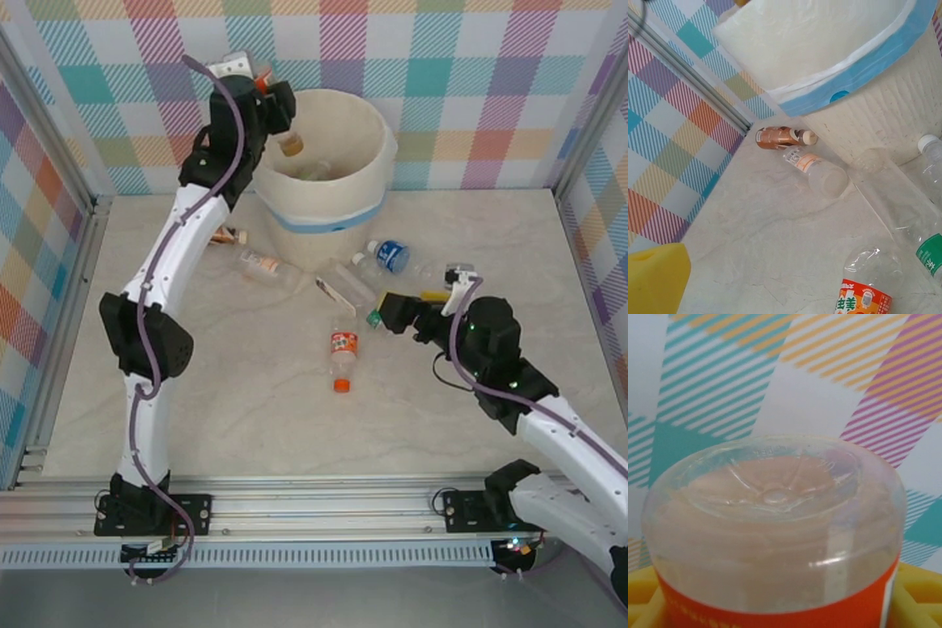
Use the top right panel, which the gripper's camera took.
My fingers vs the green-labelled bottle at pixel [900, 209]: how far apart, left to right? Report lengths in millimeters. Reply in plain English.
To be in line with the green-labelled bottle at pixel [900, 209], the fingertips should slide 119 mm right.
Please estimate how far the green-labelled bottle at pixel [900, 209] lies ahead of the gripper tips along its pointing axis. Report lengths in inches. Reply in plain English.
Along where the gripper points, the separation between its tips and the green-labelled bottle at pixel [900, 209] is 8.6 in.
